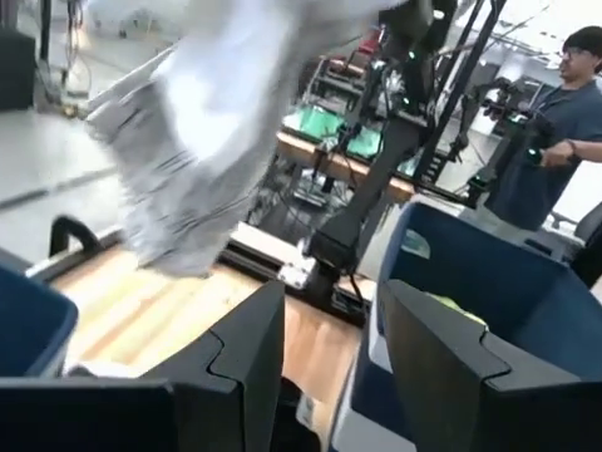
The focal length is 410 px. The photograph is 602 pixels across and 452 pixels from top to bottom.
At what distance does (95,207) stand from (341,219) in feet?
7.09

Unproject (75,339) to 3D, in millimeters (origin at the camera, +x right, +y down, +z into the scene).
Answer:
(-300, 151, 536)

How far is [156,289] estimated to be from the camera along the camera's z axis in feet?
2.20

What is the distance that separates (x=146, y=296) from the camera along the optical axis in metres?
0.65

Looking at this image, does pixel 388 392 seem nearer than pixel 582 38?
Yes

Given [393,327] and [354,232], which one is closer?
[393,327]

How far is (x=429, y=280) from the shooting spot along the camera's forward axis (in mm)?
681

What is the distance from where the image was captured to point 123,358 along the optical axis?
0.54 meters

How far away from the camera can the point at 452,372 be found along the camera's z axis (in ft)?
0.22

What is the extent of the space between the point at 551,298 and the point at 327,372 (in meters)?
0.36

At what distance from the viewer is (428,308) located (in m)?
0.09

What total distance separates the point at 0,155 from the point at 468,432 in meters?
3.25

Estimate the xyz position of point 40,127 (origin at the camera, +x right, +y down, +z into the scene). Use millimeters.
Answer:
(-2023, -765, 3136)

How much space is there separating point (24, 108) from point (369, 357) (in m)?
3.82

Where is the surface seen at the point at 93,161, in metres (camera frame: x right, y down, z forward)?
(-1.509, -0.469, 2.942)

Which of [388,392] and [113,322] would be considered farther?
[113,322]

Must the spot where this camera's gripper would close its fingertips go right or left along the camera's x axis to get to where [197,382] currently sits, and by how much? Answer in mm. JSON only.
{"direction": "left", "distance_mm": 25}

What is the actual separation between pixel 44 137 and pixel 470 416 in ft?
11.82

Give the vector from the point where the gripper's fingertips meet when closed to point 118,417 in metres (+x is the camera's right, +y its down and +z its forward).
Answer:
(-0.026, -0.003, -0.074)

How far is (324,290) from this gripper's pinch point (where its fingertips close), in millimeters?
675

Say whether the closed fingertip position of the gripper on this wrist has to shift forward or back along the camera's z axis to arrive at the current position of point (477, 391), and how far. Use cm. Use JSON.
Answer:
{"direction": "back", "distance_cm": 5.0}

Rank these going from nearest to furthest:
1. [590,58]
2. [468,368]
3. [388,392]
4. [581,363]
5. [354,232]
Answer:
[468,368]
[388,392]
[581,363]
[354,232]
[590,58]

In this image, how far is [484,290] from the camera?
2.142 ft

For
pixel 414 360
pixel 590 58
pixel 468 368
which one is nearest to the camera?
pixel 468 368

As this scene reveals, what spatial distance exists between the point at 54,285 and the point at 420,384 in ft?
2.16

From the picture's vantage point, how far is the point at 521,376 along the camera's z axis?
0.192ft

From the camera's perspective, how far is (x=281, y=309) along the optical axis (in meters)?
0.09
